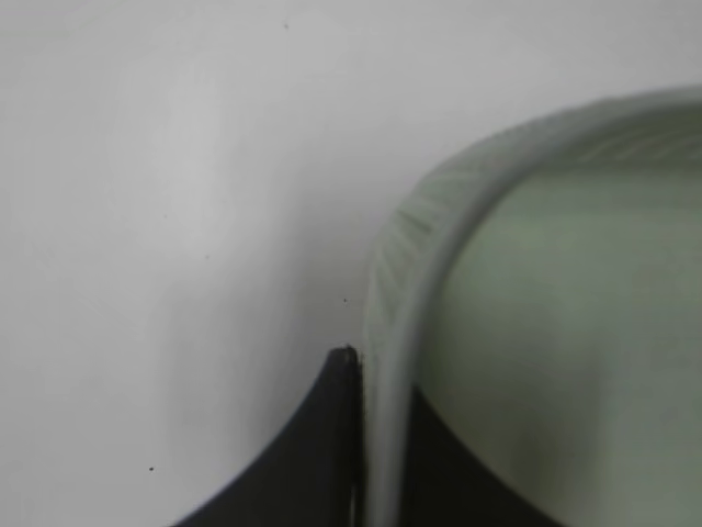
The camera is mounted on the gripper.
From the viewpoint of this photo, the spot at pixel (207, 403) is 22.6 cm away.
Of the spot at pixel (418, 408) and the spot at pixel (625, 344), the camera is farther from the spot at pixel (625, 344).
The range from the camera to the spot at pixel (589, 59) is 23.7 cm.
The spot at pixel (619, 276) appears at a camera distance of 18.1 cm.
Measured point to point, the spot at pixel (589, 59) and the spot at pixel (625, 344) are 12.6 cm apart.
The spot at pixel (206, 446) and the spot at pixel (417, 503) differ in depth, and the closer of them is the spot at pixel (417, 503).
